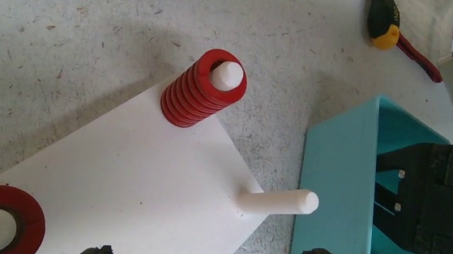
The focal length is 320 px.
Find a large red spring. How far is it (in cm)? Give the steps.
Pixel: (191, 99)
Endpoints: (186, 71), (220, 109)
Apparent size = √((220 − 186)² + (109 − 71)²) = 51 px
Actual size ≈ 2.7 cm
Distance from the camera = focal length × actual size / apparent size = 320 × 2.7 / 51 = 16.9 cm
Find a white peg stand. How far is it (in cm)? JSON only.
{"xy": [148, 188], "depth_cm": 19.0}
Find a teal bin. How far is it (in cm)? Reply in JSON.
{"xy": [344, 144], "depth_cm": 23.7}
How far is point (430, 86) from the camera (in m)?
0.425
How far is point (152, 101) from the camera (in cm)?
19.8
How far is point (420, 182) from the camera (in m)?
0.182
